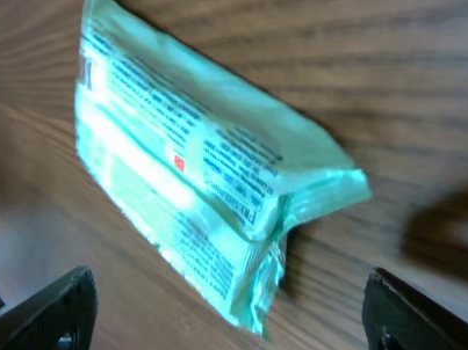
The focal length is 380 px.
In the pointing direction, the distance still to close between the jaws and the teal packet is 25 mm.
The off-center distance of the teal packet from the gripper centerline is 2 mm to the left.
